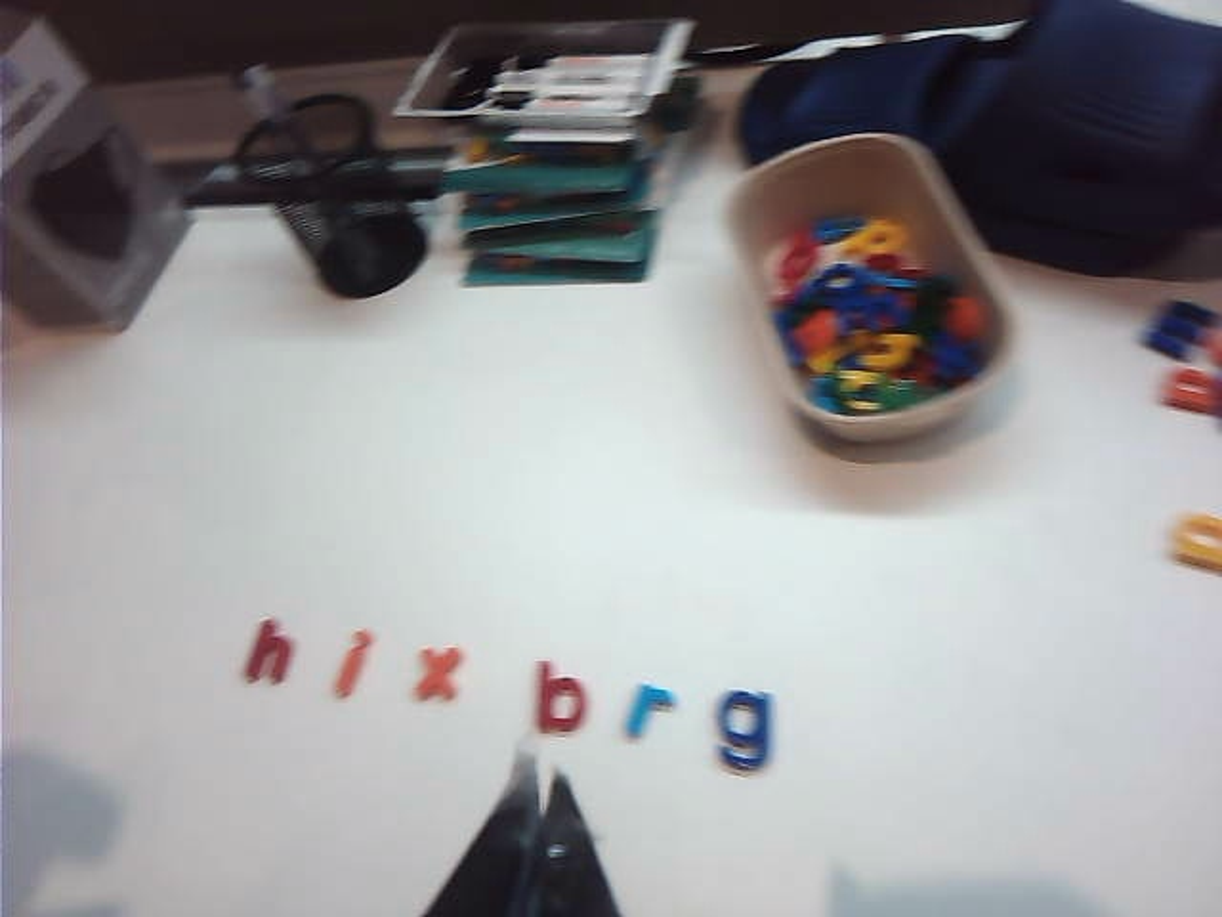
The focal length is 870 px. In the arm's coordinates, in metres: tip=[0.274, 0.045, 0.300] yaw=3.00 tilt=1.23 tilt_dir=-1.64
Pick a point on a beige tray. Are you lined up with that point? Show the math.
Beige tray: pixel (974, 392)
Spot straight below the gripper: below the picture
Error right in the picture ≈ 0.116 m
Error up in the picture ≈ 0.237 m
Picture right, in the arm's axes = (cos(yaw), sin(yaw)) = (cos(3.00), sin(3.00)) = (-0.990, 0.141)
Picture up, in the arm's axes = (-sin(yaw), cos(yaw)) = (-0.141, -0.990)
Move = error right × picture right + error up × picture up = 0.116 × (-0.990, 0.141) + 0.237 × (-0.141, -0.990) = (-0.148, -0.218) m
Goal = tip + move = (0.274, 0.045) + (-0.148, -0.218) = (0.126, -0.173) m
Length of the move = √((-0.148)² + (-0.218)²) = 0.263 m
Lined up (within 0.02 m)? 0.263 ≥ 0.02, so no
